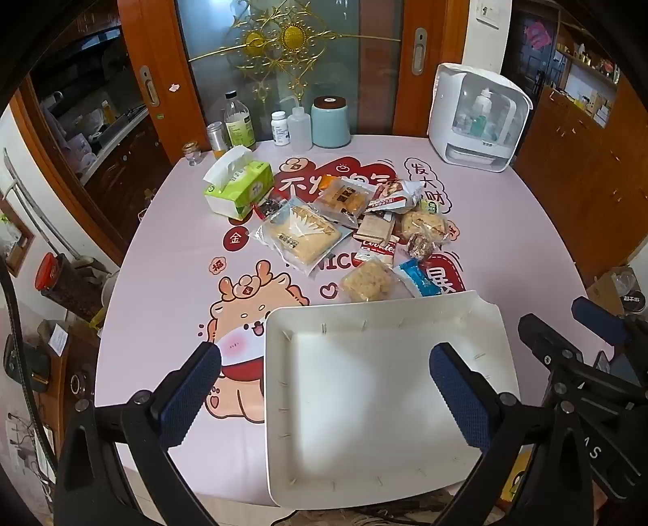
If I'm looking through this camera, how far away is the white tray located at (376,388)? Answer in millimetres. Roughly is fine. Digits only.
322
Say whether the desk located at (161,283) sits closer to the lens than the spot at (435,119) does. Return a boolean.
True
how far away is the white tray located at (376,388) from the desk located at (161,283)
Answer in millimetres. Roughly is fine. Digits only.
438
I'd like to know the distance between the spot at (355,182) and the spot at (375,115). Answer in millimetres. Roughly is fine. Digits only.
362
Which of the spot at (408,260) and the spot at (355,182) is at the front, depth-wise?
spot at (408,260)
Next, the distance between the spot at (467,300) and the spot at (374,286). Answer in millimetres. Roughly is fine. Digits only.
149
If I'm looking through this camera, how far away is the spot at (480,339)? Answer in millimetres. Roughly is fine. Digits only.
319
